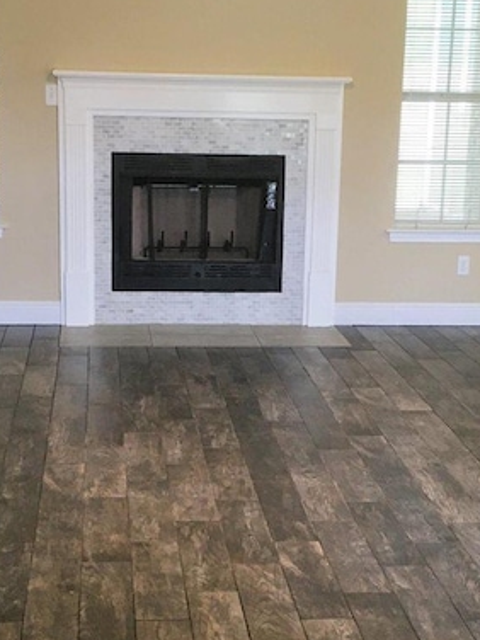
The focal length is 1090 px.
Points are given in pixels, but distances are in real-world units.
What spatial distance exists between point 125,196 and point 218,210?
0.58m

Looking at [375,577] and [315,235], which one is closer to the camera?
[375,577]

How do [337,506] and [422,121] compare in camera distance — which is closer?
[337,506]

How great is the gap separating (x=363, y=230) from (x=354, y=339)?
729 millimetres

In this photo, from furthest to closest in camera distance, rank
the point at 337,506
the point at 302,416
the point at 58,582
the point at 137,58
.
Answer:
the point at 137,58 → the point at 302,416 → the point at 337,506 → the point at 58,582

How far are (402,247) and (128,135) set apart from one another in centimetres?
181

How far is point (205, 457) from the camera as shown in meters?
4.33

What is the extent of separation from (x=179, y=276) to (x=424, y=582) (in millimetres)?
3687

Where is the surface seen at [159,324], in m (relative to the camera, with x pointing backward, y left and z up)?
(-6.66, 0.49, -0.03)

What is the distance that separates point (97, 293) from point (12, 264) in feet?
1.75

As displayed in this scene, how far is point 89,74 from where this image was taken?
6310 mm

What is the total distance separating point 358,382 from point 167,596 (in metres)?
2.59

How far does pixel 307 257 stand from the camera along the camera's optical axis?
6718mm

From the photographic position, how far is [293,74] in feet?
21.3

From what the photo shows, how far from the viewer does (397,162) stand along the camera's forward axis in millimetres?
6724

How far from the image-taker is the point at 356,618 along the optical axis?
302cm

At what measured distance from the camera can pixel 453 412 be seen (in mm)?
5063

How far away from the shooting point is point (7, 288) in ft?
21.6

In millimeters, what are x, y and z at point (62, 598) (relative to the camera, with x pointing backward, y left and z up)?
(-3095, 513, -803)

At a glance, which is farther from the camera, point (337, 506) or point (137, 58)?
point (137, 58)

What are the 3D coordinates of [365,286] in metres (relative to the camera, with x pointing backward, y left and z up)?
(-6.83, -0.78, 0.20)

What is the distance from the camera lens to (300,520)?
3.72 metres

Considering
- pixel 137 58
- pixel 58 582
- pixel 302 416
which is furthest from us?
pixel 137 58
